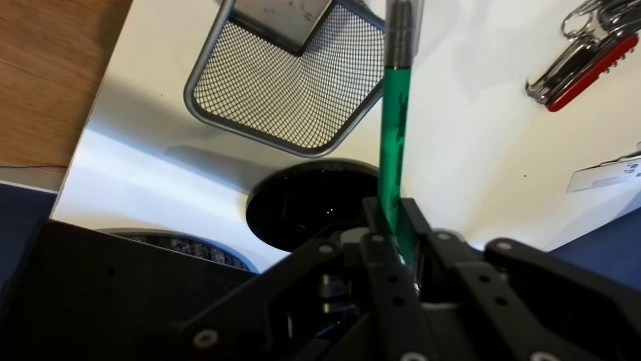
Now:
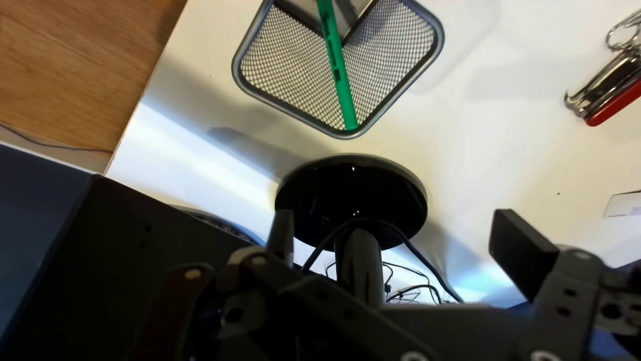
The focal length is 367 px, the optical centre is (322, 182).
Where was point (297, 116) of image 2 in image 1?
[260, 139]
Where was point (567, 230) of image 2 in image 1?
[536, 207]
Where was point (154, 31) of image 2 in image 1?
[95, 35]
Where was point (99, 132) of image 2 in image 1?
[46, 147]
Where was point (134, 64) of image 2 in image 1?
[76, 72]
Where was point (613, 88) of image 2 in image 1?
[571, 73]
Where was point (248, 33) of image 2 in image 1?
[197, 61]
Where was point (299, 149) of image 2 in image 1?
[265, 160]
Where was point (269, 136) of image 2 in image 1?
[233, 150]
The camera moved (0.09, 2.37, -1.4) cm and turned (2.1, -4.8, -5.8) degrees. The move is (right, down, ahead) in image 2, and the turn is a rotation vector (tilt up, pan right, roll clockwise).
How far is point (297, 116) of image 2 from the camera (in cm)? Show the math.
In image 1: (260, 139)
Lens distortion: small
With the camera's turn undone = (260, 139) rotated by (-2.1, 4.8, 5.8) degrees = (295, 149)
Shift in y = 149 - 116 = 33 px
Pixels from centre = 149 - 182 = -33 px
Depth = (focal length × move down - pixels from centre × move ahead) / shift = (367 × 2.37 - (-33) × (-1.4)) / 33 = (869.79 - 46.2) / 33 = 823.59 / 33 = 25.0 cm
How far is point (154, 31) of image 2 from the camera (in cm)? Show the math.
In image 1: (95, 35)
Lens distortion: small
With the camera's turn undone = (95, 35) rotated by (-2.1, 4.8, 5.8) degrees = (152, 37)
Shift in y = 37 - 31 = 6 px, too small to triangulate
Depth ≈ 107.3 cm
